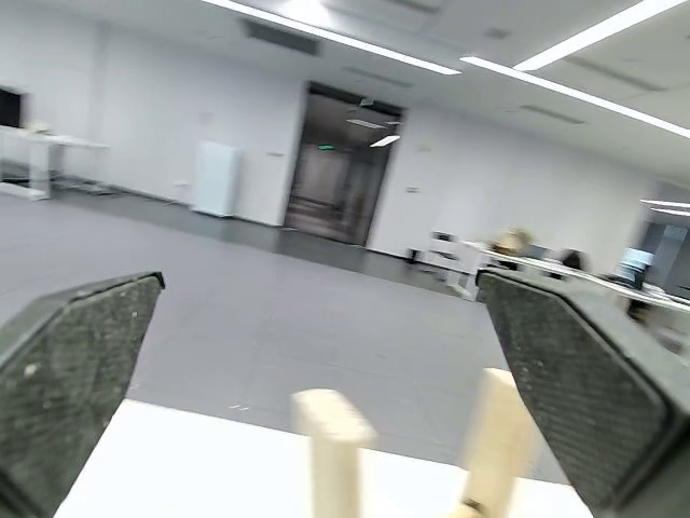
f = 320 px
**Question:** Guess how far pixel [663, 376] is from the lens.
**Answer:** About 0.061 m

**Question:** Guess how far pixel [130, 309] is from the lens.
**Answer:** About 0.089 m

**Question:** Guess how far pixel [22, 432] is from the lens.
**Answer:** About 0.064 m

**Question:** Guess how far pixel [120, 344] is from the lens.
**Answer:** About 0.086 m

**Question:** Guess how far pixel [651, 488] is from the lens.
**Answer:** About 0.060 m

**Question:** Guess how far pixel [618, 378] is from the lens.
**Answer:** About 0.063 m

